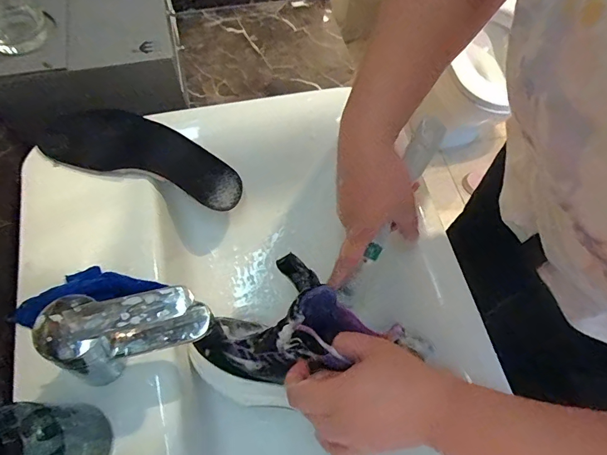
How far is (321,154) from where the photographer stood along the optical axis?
53.5 centimetres

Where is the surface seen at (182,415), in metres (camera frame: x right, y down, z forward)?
(-0.109, 0.170, 0.372)

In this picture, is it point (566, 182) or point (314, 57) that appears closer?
point (566, 182)

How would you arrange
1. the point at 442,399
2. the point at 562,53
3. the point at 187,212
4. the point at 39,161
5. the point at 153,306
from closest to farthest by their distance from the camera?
the point at 562,53 < the point at 153,306 < the point at 442,399 < the point at 39,161 < the point at 187,212

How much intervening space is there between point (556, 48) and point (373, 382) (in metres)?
0.253

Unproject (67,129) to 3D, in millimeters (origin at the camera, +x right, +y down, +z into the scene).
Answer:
(-271, -112, 473)

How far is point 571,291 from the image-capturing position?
401mm

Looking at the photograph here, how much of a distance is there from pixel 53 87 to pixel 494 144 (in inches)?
54.37

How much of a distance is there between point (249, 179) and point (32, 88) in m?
0.261

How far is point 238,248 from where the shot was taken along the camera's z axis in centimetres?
54.1

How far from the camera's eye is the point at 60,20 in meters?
0.501

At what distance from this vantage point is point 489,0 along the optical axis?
0.341 m

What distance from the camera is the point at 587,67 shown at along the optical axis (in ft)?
0.637

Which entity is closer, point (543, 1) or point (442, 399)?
point (543, 1)

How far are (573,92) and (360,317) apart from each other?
12.11 inches

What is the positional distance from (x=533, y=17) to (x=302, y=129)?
320mm

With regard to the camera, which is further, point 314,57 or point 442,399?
point 314,57

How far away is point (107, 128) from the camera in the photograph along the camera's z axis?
1.558ft

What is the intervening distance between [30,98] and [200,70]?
0.266 m

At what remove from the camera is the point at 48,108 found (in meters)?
0.468

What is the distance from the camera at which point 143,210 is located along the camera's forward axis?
1.496 feet

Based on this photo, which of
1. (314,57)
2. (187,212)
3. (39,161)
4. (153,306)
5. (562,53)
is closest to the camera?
(562,53)

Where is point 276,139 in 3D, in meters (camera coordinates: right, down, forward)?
(-0.035, -0.113, 0.529)
